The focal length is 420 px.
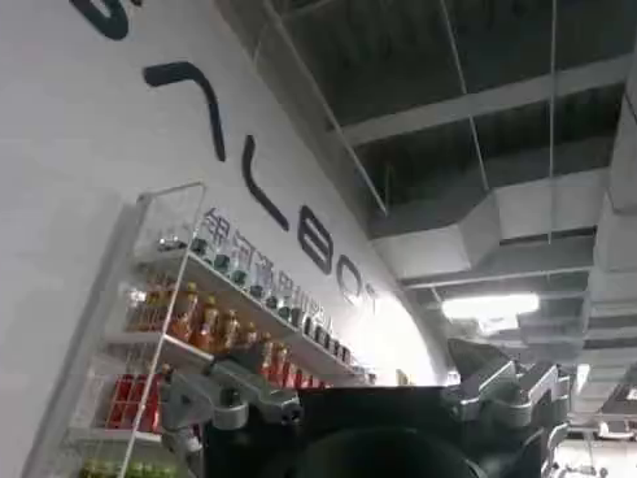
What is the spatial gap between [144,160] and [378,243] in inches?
82.57

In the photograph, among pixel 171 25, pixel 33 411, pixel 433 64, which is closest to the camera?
pixel 33 411

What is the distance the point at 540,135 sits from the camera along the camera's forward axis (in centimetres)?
271.2

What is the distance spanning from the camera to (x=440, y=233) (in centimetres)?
303.2

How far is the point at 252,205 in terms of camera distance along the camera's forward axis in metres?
2.03

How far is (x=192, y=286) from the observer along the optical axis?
4.836 ft

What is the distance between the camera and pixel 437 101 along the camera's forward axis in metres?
2.40

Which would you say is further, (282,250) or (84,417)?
(282,250)

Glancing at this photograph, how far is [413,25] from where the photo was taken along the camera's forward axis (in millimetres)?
2457

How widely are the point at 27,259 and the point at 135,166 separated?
0.49 m

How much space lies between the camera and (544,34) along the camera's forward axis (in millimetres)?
2196

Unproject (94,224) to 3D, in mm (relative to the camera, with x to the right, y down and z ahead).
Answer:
(-680, -45, 1306)

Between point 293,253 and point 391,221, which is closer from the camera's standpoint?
point 293,253

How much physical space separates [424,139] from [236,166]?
1.56m

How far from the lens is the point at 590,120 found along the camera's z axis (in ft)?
8.23

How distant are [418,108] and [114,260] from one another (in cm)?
186.6

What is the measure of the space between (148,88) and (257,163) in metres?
0.65

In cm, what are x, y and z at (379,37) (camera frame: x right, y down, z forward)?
(37.3, -122.5, 256.5)

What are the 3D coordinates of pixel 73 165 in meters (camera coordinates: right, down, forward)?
(-0.728, -0.217, 1.283)

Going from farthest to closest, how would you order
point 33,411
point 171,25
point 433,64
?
point 433,64, point 171,25, point 33,411

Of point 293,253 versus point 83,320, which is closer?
point 83,320

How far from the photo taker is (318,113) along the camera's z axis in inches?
109.21

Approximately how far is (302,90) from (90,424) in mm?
2149
